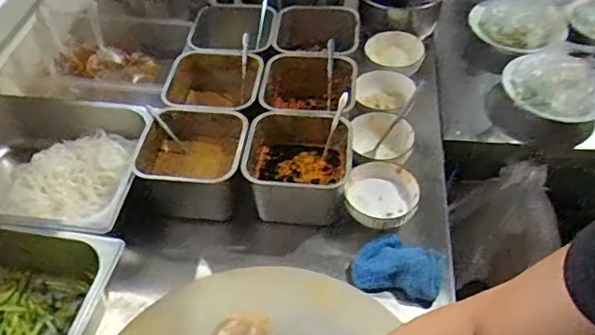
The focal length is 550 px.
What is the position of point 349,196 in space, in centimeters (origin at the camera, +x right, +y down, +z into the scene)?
(7.7, 4.2, 81.3)

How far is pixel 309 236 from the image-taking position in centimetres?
86.9

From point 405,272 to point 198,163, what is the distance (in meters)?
0.368

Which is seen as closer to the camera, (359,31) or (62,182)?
(62,182)

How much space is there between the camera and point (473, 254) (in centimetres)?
111.1

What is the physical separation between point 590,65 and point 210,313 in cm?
76.5

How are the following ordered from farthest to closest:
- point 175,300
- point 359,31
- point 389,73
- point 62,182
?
point 359,31 > point 389,73 > point 62,182 > point 175,300

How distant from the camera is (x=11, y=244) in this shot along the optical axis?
2.493 feet

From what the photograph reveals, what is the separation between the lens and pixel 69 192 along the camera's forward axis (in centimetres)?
84.5

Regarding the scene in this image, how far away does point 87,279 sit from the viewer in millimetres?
761

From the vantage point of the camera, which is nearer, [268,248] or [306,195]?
[306,195]

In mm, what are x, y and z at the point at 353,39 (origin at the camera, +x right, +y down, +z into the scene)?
(117, -269, 1149)

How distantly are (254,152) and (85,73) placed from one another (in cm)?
42.0

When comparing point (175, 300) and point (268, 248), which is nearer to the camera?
point (175, 300)

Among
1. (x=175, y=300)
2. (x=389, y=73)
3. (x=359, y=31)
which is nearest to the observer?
(x=175, y=300)

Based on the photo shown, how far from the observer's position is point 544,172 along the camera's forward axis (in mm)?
1008

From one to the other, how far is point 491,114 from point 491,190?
0.475 feet

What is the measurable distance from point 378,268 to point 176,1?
25.98 inches

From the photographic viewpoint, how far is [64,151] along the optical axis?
897 mm

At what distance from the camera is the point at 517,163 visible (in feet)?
3.302

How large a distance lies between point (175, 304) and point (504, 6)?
34.68 inches

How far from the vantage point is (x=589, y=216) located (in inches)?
42.33

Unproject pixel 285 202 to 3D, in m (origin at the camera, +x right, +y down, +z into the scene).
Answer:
(-0.017, 0.052, 0.813)
